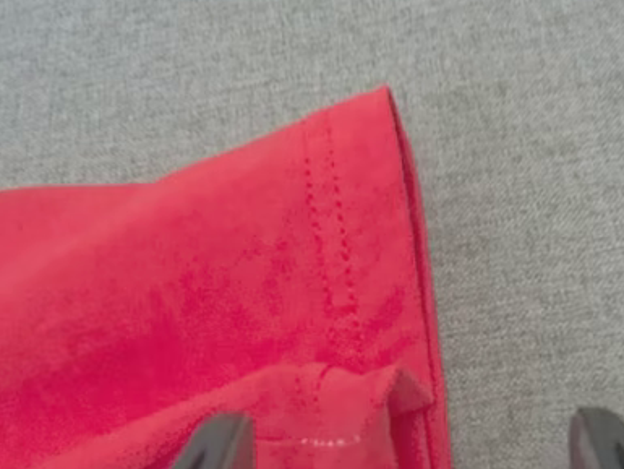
What's the z-distance of the point at [529, 391] from the camera?
(A) 14.2 cm
(B) 7.7 cm

A

Along the viewing direction, how far away is the point at [401, 54]?
(A) 34.4 cm
(B) 19.3 cm

B

If you measured straight from the point at [13, 286] to the point at [164, 208] with a ruler, what would you get?
(A) 6.8 cm
(B) 0.8 cm
(C) 3.3 cm
(D) 1.6 cm

C

Need the closer of the point at [307, 416] and the point at [164, 208] to the camera.
(A) the point at [307, 416]
(B) the point at [164, 208]

A

In the actual world, the point at [401, 54] is how far from the point at [529, 391]?
(A) 15.8 cm
(B) 8.8 cm

B

Distance between the point at [585, 354] and the point at [563, 75] please
(A) 6.6 cm
(B) 9.9 cm
(C) 22.1 cm
(D) 14.8 cm

A

quick q: the point at [13, 286] under 6.9 cm from the cam?
(A) Yes
(B) No

B

